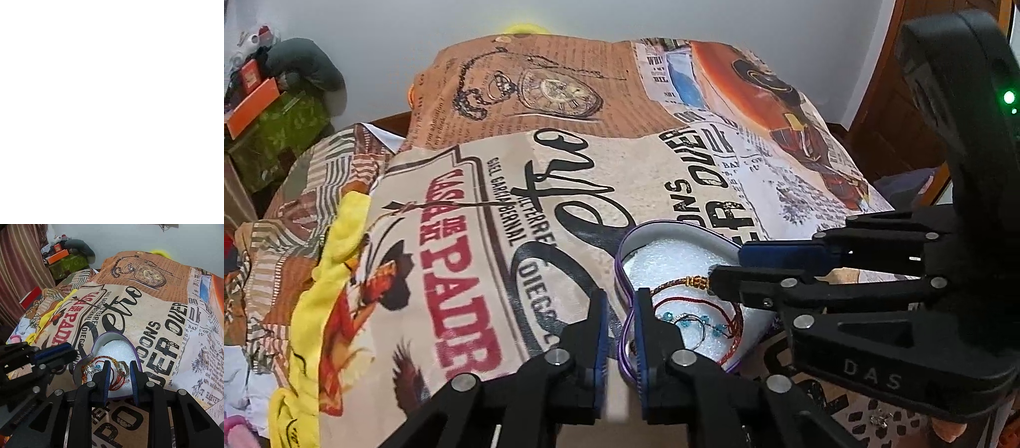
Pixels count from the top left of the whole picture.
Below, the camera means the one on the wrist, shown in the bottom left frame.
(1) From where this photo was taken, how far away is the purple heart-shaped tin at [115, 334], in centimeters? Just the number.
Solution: 16.2
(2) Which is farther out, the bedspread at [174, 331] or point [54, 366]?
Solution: bedspread at [174, 331]
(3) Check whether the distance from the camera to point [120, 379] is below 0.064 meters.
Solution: No.
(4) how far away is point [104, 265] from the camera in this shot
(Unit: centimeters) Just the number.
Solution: 43.7
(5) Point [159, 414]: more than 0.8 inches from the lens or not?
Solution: Yes.
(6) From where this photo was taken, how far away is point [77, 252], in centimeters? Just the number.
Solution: 107.5
